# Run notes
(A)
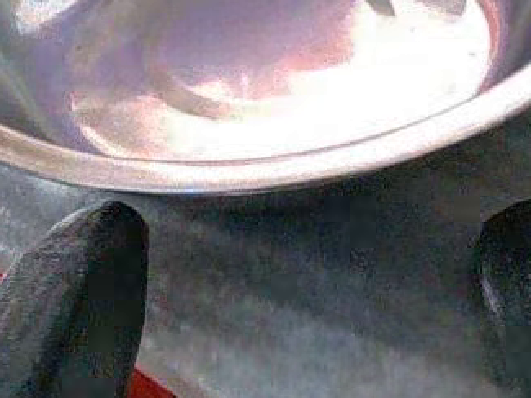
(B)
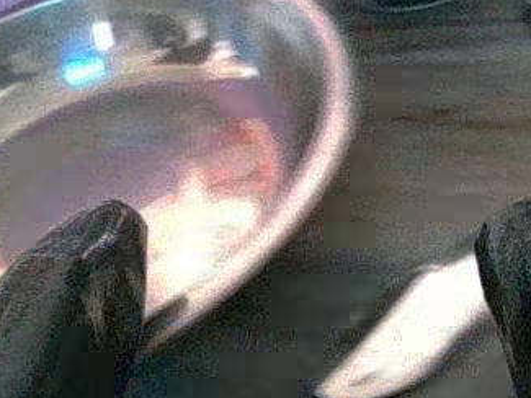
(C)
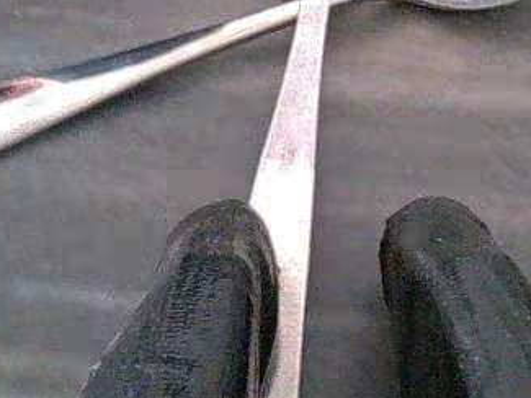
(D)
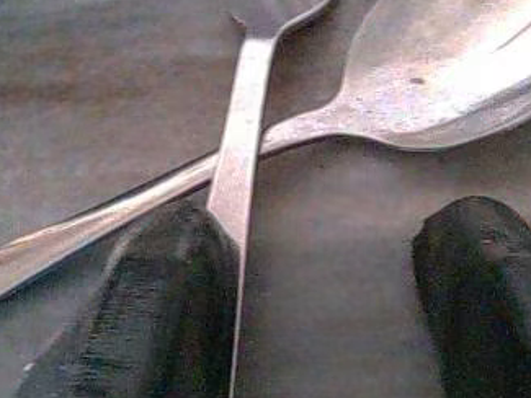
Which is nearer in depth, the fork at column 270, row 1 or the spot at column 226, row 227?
The spot at column 226, row 227.
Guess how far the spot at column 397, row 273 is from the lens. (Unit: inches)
3.9 inches.
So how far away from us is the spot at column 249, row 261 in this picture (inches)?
4.0 inches.
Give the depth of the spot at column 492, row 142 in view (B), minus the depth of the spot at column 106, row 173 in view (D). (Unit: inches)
1.1 inches.
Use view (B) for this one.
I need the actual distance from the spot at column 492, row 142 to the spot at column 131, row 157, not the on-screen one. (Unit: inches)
3.6 inches.
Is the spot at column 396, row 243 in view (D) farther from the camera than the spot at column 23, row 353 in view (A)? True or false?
True.
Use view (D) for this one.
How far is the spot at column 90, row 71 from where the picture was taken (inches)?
5.1 inches.
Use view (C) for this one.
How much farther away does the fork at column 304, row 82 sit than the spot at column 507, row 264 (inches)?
1.9 inches.
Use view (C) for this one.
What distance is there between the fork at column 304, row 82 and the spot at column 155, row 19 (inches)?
1.4 inches.
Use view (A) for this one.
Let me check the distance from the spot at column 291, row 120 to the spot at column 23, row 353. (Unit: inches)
3.3 inches.
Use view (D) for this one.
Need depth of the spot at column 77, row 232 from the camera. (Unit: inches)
4.3 inches.
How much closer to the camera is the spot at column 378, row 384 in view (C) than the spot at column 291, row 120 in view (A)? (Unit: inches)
1.9 inches.
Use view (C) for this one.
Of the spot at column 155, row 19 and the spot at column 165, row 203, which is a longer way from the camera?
The spot at column 155, row 19.
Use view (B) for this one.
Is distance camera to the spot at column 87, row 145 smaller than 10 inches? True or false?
True.
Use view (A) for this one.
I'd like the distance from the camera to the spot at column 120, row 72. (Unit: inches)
6.1 inches.
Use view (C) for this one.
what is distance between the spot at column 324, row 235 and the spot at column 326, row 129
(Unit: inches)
1.0 inches.
